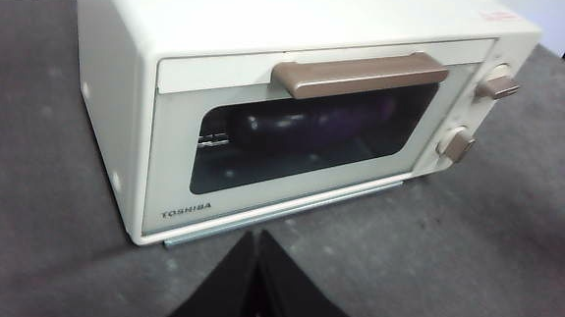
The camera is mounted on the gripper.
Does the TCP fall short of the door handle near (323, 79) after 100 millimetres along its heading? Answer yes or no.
Yes

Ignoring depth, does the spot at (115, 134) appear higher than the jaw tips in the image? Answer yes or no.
Yes.

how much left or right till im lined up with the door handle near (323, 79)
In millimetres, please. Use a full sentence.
Relative to the jaws, the side-to-side position of the door handle near (323, 79) is 40 millimetres to the right.

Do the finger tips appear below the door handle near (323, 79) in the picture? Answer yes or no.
Yes.

